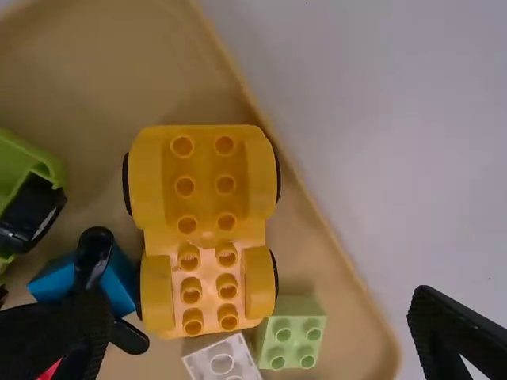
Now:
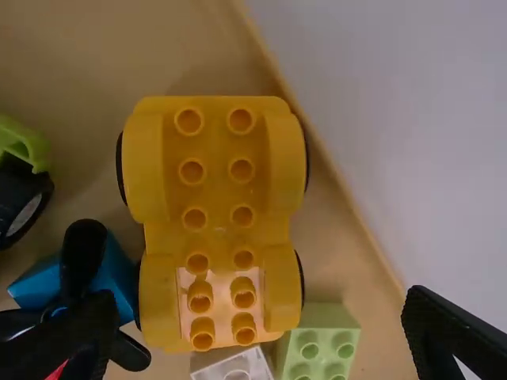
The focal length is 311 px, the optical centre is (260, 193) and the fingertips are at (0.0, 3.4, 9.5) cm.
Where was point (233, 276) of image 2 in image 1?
[219, 273]
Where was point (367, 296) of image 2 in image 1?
[332, 288]
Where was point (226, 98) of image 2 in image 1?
[213, 127]
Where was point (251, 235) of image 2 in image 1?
[233, 238]
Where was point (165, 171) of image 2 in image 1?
[163, 187]
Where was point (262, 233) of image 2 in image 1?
[243, 237]
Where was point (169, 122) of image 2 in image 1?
[166, 147]
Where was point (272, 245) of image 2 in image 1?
[250, 246]
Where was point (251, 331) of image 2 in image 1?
[234, 318]
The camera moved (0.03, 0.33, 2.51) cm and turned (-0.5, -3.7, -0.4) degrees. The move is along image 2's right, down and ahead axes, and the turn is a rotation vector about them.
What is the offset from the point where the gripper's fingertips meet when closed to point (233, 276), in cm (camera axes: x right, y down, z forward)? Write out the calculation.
Same point in image 1: (219, 273)
Lens distortion: small
With the camera's turn undone = (219, 273) rotated by (0.5, 3.7, 0.4) degrees = (239, 269)
Parallax in y = 269 - 276 = -7 px, too small to triangulate
Estimated depth: about 11.3 cm
Right of the camera = (x - centre x) * depth / focal length = (233 - 260) * 11.3 / 311 = -1.0 cm
Down from the camera = (y - centre y) * depth / focal length = (276 - 193) * 11.3 / 311 = 3.0 cm
Offset = (right, down, depth) - fingertips = (-1.0, 3.0, 11.3) - (0.0, 3.4, 9.5) = (-1.0, -0.4, 1.8) cm
Would the fingertips close on that exact spot? no
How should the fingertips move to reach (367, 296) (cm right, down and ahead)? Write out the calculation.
Same point in image 1: (332, 288)
Lens distortion: small
With the camera's turn undone = (332, 288) rotated by (0.5, 3.7, 0.4) degrees = (353, 287)
Parallax in x = 353 - 367 = -14 px
Pixels from centre = 353 - 260 = 93 px
Depth = (focal length * move right - pixels from centre * move ahead) / parallax = (311 * 0.03 - 93 * 2.51) / (-14) = (9.33 - 233.43) / (-14) = -224.1 / (-14) = 16.0 cm
Right of the camera = (x - centre x) * depth / focal length = (367 - 260) * 16.0 / 311 = 5.5 cm
Down from the camera = (y - centre y) * depth / focal length = (296 - 193) * 16.0 / 311 = 5.3 cm
Offset = (right, down, depth) - fingertips = (5.5, 5.3, 16.0) - (0.0, 3.4, 9.5) = (5.5, 1.9, 6.5) cm
Would the fingertips close on that exact spot? no
